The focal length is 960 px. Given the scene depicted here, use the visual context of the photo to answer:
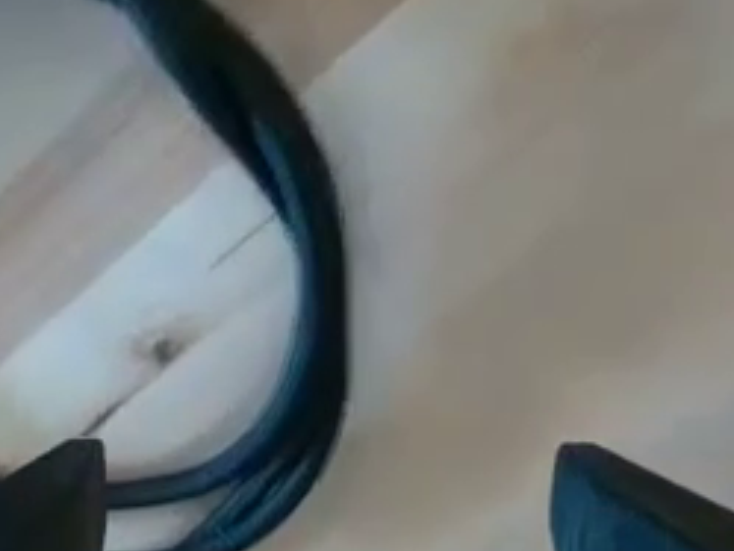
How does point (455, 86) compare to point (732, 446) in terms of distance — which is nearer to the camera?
point (455, 86)

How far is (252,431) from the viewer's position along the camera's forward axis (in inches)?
6.72

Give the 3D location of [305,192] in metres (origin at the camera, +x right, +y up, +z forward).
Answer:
(-0.010, 0.012, 0.145)

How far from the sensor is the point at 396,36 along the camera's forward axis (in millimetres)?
141

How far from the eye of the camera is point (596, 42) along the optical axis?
0.14m

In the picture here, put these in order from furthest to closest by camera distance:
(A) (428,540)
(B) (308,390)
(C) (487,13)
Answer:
(A) (428,540), (B) (308,390), (C) (487,13)

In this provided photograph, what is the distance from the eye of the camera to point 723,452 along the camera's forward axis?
176 mm

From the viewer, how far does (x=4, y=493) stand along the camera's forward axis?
85 mm

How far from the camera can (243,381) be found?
16.9cm

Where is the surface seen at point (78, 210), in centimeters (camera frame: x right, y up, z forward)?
(-4.7, 1.1, 15.3)

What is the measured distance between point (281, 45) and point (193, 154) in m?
0.02

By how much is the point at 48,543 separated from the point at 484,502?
11.5cm

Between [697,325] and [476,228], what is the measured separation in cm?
4.1

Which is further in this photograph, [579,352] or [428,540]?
[428,540]

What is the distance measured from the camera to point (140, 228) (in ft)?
0.51

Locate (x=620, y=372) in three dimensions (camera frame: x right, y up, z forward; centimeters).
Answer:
(4.2, -1.7, 16.8)

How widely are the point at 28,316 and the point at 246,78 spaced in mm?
60

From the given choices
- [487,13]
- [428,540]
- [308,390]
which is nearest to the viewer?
[487,13]

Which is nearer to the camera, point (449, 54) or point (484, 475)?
point (449, 54)

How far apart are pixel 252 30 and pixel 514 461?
9.0cm

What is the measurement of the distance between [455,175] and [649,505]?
7.2 cm

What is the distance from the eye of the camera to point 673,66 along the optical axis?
0.14 m

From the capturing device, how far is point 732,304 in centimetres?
16.2
